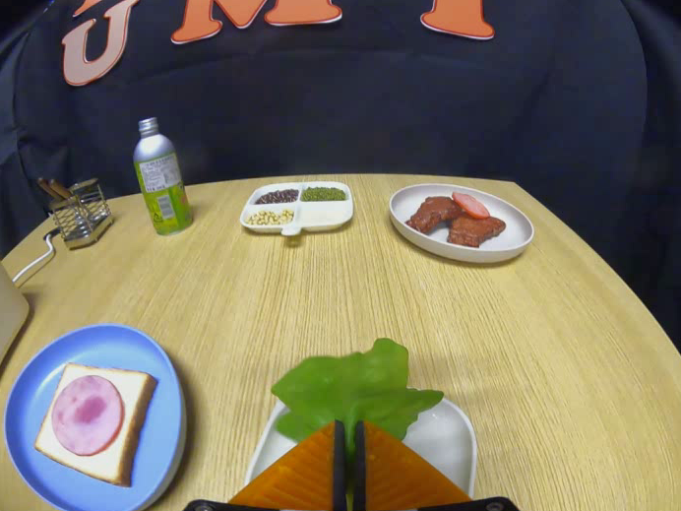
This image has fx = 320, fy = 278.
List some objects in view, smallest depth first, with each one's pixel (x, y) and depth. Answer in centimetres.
- white bread slice: [113, 465], 14.1 cm
- white plate: [442, 434], 19.1 cm
- green bottle: [157, 170], 35.2 cm
- brown fried meat: [466, 230], 39.7 cm
- white plate: [518, 235], 40.7 cm
- brown fried meat: [434, 211], 41.6 cm
- white divided tray: [308, 216], 43.7 cm

